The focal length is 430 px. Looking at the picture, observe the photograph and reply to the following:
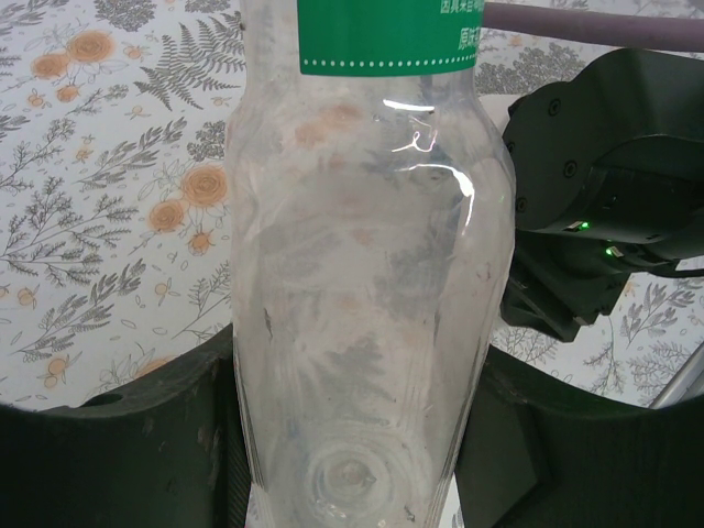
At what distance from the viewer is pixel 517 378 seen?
3.43 inches

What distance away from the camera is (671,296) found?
38.5 cm

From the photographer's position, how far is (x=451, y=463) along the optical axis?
0.106 metres

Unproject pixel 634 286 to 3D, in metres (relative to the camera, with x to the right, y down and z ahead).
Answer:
(0.259, 0.020, 0.386)

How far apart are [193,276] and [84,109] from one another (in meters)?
0.197

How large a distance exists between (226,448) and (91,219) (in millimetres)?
330

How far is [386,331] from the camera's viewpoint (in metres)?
0.079

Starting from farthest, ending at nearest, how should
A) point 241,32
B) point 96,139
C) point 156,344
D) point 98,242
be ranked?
point 241,32, point 96,139, point 98,242, point 156,344

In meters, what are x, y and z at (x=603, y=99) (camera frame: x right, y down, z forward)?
(0.084, -0.055, 0.141)

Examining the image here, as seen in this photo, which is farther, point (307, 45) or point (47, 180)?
point (47, 180)

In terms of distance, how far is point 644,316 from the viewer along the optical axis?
0.376m

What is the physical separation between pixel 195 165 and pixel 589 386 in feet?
1.259

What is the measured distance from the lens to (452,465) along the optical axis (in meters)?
0.108

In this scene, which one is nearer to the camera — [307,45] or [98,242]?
[307,45]

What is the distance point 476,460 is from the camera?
0.310 ft

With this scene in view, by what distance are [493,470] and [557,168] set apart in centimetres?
11.7

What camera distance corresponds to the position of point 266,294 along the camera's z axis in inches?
3.12

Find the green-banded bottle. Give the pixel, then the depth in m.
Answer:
(363, 276), 0.074 m
